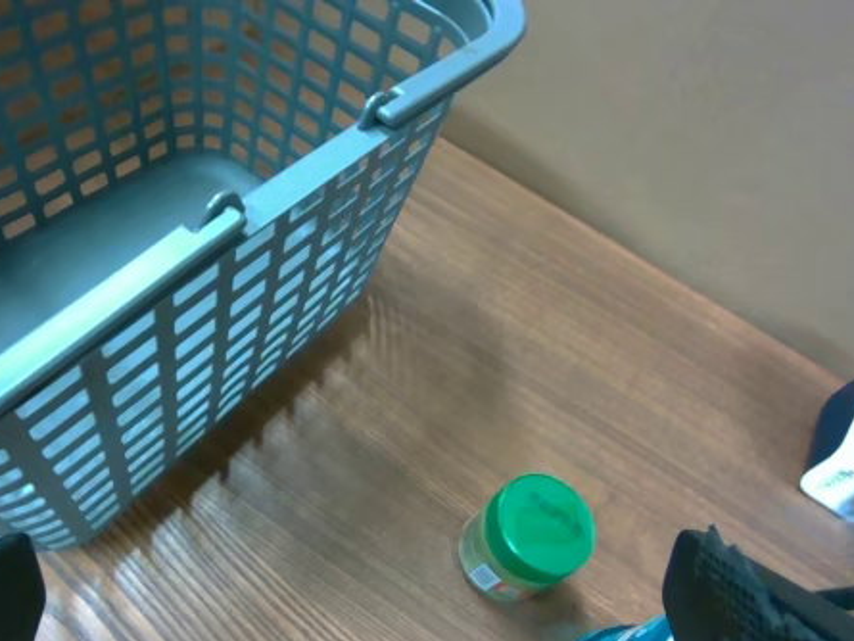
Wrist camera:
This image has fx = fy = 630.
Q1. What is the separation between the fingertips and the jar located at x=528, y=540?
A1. 321 mm, roughly.

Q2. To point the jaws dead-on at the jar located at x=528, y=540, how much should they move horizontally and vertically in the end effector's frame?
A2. The gripper should go 107 mm to the right and 205 mm down.

